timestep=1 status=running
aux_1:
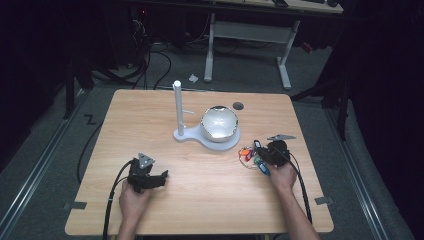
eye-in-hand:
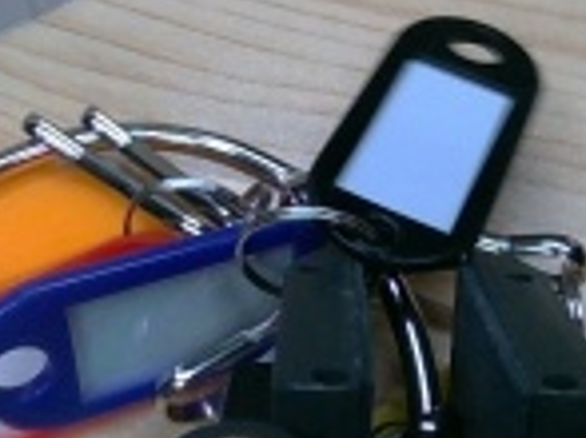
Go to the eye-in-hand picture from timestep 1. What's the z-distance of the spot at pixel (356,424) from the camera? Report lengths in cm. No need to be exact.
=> ~7 centimetres
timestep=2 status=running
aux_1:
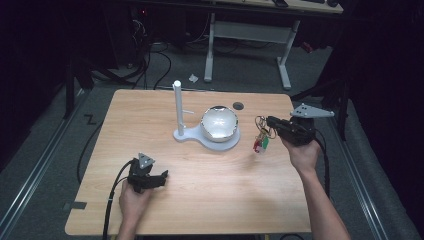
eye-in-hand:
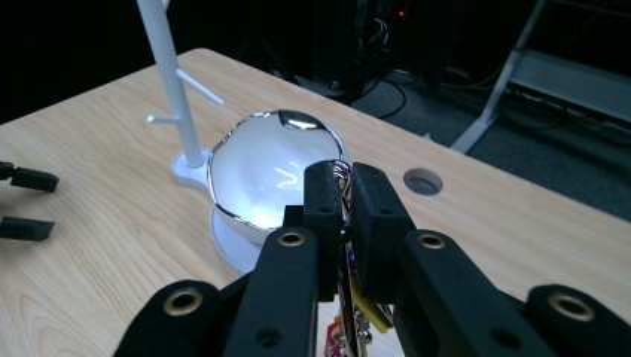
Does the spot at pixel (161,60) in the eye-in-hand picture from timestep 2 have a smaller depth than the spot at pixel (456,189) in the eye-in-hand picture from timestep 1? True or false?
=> False
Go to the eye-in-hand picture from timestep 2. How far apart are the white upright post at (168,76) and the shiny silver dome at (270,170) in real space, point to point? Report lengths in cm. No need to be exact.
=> ~14 centimetres
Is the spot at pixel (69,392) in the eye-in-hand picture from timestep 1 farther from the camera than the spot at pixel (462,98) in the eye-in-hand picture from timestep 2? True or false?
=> False
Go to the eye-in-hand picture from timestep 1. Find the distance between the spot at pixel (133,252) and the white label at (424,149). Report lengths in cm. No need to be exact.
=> ~4 centimetres
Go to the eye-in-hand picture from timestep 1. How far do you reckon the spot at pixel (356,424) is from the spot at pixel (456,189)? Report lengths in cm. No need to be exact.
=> ~5 centimetres
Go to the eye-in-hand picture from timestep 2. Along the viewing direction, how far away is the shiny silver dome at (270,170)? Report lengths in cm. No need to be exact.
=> ~35 centimetres
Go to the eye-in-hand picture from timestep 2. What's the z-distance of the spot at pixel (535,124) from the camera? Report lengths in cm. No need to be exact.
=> ~164 centimetres
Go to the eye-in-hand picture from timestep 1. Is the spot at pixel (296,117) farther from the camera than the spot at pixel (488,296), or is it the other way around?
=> The spot at pixel (296,117)
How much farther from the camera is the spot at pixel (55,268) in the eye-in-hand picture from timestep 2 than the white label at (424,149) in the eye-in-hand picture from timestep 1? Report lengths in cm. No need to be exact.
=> 20 centimetres
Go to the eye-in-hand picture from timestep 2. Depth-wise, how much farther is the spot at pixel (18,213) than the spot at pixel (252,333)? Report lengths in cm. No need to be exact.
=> ~32 centimetres
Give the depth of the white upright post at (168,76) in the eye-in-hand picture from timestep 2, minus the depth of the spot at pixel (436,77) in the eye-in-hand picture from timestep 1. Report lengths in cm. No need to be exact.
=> 19 centimetres
